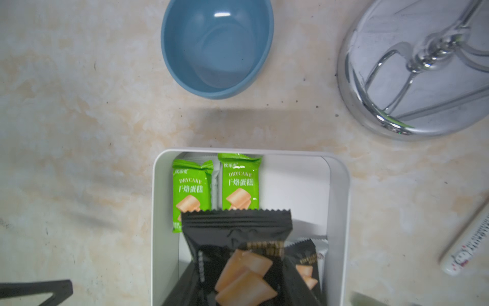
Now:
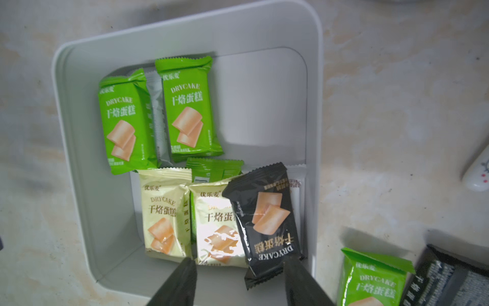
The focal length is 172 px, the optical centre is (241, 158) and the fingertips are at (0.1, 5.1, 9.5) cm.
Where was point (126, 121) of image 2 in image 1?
[194, 196]
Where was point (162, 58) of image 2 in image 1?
[224, 152]
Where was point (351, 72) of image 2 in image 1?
[362, 177]
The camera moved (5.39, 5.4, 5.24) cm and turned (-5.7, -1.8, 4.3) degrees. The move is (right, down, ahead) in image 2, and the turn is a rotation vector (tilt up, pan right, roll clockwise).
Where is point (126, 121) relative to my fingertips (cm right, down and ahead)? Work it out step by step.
Match in image 1: (194, 196)
Lens distortion: small
Corrected for the turn = (194, 196) rotated by (5.7, 1.8, -4.3) degrees = (203, 181)
Disparity in x = 203 - 126 = 77 px
Pixels from centre = 203 - 241 = -38 px
Depth = (focal length * move right - pixels from centre * move ahead) / disparity = (172 * 5.39 - (-38) * 5.24) / 77 = (927.08 - (-199.12)) / 77 = 1126.2 / 77 = 14.6 cm
Right of the camera ≈ -9.8 cm
Down from the camera ≈ -3.0 cm
Offset = (right, down, depth) - fingertips = (-9.8, -3.0, 14.6) - (0.1, 5.1, 9.5) = (-9.9, -8.1, 5.1) cm
Is that point where the fingertips would close? no
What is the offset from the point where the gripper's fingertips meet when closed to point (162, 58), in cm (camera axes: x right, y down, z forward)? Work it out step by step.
Match in image 1: (224, 152)
Lens distortion: small, but non-square pixels can throw off triangulation
Estimated depth ≈ 14.4 cm
Right of the camera ≈ -6.6 cm
Down from the camera ≈ -7.8 cm
Offset = (right, down, depth) - fingertips = (-6.6, -7.8, 14.4) - (0.1, 5.1, 9.5) = (-6.7, -12.9, 4.9) cm
Is that point where the fingertips would close? no
